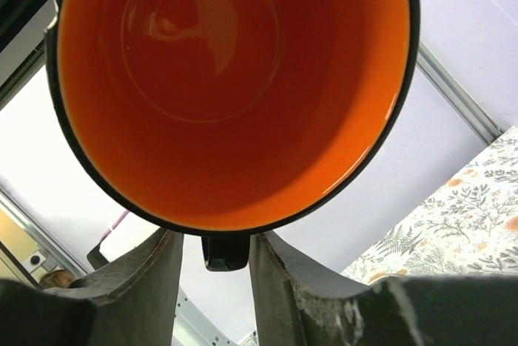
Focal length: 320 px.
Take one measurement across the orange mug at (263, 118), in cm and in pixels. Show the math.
Real size ≈ 8.5 cm
Endpoints: (58, 118), (395, 118)
Size in the image = 395 − 58 = 337 px
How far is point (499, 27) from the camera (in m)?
0.585
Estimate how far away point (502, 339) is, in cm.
2.9
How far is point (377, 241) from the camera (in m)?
0.796
